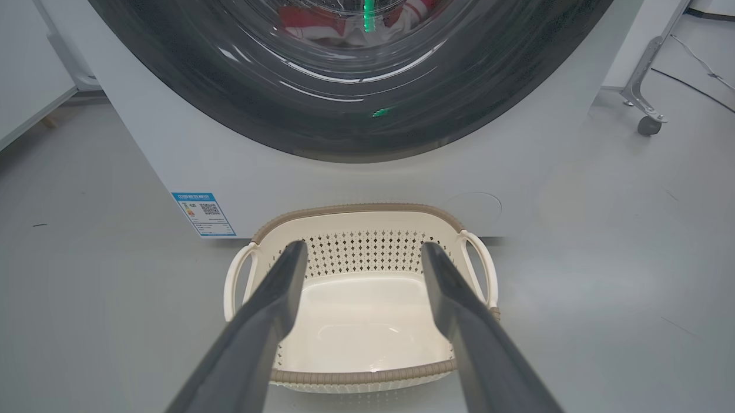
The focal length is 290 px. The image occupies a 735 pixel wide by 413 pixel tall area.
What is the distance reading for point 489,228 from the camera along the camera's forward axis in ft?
1.65

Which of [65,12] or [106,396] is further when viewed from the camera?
[106,396]

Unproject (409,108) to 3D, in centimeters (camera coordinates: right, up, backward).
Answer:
(4.4, 10.3, -31.0)

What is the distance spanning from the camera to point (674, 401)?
0.35m

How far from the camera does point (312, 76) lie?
30.9cm

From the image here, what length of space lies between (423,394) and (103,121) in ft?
3.89

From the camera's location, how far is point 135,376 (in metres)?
0.37

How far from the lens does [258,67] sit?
296 mm

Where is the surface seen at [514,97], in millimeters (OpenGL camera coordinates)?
(147, 109, -291)

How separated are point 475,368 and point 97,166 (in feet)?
3.27

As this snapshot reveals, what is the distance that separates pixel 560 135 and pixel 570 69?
0.09m

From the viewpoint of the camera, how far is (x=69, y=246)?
0.54 m

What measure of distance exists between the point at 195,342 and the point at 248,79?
1.228ft

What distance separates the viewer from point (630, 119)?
94.0 cm

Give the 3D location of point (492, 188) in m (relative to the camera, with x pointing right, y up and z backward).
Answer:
(0.188, 0.026, -0.436)

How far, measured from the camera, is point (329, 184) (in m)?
0.42

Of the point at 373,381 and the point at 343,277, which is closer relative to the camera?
the point at 373,381

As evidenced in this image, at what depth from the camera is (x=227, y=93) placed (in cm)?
29.7

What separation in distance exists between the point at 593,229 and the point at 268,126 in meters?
0.65

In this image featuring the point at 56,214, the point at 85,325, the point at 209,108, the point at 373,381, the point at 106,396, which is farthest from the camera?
the point at 56,214

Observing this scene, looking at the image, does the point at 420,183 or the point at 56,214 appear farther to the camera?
the point at 56,214

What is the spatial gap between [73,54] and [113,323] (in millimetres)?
964

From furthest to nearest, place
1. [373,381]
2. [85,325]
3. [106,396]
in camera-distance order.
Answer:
1. [85,325]
2. [106,396]
3. [373,381]
